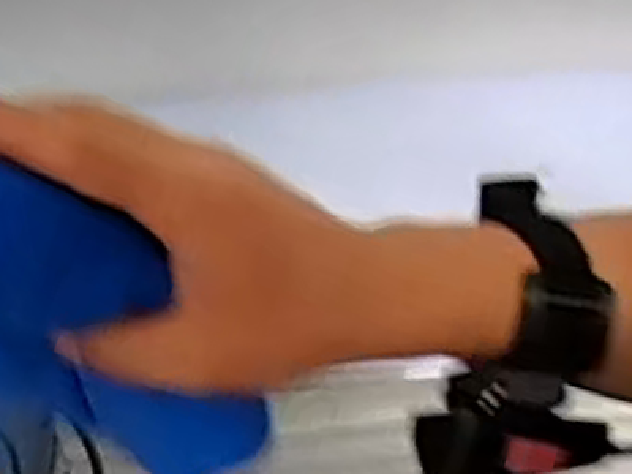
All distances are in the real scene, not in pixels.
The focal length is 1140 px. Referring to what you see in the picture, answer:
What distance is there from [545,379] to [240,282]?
125mm

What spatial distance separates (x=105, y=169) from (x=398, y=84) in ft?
4.145

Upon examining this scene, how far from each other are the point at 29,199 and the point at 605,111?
4.421 feet

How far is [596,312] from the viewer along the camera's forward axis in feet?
1.290

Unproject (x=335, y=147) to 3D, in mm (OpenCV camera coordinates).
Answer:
(27, -125, 1596)

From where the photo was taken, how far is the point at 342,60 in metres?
1.614

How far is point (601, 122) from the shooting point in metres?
1.587

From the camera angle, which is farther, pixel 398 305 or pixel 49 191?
pixel 398 305

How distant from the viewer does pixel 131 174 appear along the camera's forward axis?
13.36 inches

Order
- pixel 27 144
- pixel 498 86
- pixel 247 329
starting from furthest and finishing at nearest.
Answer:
pixel 498 86
pixel 247 329
pixel 27 144

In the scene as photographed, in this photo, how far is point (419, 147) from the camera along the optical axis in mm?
1605

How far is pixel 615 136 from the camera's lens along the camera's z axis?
1.601m

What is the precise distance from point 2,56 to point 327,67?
0.454m

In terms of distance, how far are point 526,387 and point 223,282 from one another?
125 mm

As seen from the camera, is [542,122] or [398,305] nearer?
[398,305]

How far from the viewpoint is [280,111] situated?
1.555 metres

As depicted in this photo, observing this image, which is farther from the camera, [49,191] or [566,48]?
[566,48]

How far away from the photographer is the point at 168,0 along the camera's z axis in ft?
4.940

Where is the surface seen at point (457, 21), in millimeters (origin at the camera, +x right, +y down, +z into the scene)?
(194, -297, 1565)

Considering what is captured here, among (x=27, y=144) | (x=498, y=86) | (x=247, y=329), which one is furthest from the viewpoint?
(x=498, y=86)

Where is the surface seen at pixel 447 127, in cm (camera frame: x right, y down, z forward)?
(18.3, -15.3, 158.8)

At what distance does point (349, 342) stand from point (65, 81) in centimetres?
125.3

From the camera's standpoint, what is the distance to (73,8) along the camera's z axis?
4.909ft
